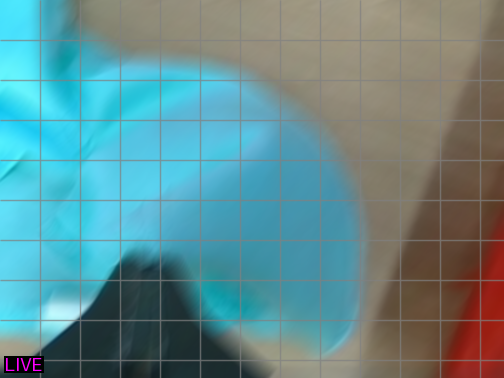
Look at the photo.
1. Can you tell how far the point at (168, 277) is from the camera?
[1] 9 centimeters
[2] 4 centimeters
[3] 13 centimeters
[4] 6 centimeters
3
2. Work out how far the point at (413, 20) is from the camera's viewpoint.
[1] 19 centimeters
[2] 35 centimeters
2
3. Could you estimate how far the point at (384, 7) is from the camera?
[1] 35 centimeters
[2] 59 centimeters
1
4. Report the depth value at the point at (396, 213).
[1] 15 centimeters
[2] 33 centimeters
2
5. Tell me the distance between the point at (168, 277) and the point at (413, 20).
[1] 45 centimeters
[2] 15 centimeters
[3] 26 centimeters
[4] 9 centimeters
3
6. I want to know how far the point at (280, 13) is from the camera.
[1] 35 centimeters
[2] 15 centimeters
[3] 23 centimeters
1
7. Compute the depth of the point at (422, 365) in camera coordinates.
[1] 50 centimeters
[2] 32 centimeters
2
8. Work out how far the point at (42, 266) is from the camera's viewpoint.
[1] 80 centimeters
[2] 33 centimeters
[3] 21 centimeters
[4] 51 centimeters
2
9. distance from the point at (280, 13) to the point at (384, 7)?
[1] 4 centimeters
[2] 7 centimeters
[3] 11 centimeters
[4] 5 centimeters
4
